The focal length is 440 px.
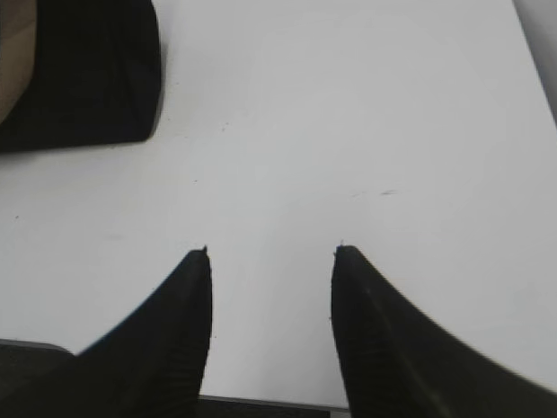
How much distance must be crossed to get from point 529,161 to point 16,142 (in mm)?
500

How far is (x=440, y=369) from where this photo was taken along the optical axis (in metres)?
0.069

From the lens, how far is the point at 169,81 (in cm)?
49.0

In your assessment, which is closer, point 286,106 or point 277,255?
point 277,255

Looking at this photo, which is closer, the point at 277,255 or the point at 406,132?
the point at 277,255

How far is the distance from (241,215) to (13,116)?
8.53 inches

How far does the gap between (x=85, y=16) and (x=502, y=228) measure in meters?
0.395

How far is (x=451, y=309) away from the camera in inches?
14.53

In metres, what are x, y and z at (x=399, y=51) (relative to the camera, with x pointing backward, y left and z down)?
(-0.523, -0.144, -0.188)

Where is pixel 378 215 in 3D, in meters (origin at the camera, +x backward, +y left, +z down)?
(-0.411, -0.093, 0.006)

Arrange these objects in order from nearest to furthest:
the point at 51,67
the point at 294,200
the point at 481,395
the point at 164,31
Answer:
1. the point at 481,395
2. the point at 51,67
3. the point at 294,200
4. the point at 164,31

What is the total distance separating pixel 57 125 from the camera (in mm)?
401

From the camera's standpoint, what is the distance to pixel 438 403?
0.194 feet

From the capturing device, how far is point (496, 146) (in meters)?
0.455

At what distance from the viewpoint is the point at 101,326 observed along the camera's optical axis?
35.6 centimetres

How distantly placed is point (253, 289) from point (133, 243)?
0.115 metres

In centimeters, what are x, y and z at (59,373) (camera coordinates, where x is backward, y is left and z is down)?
(-6.7, 3.3, 2.4)

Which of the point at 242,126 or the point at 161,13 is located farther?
the point at 161,13

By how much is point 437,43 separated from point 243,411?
1.503ft

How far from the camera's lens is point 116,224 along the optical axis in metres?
0.401

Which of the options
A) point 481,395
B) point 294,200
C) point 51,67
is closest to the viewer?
point 481,395

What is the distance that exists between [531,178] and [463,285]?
143mm

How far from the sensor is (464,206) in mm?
418
